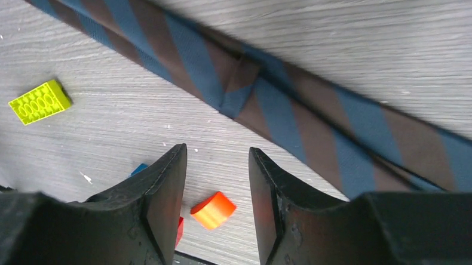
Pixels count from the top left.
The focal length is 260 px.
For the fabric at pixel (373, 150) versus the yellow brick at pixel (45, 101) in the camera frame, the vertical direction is down.
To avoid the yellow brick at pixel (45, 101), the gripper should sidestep right.
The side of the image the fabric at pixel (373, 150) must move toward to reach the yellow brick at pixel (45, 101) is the left.
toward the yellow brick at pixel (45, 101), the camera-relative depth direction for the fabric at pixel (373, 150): farther
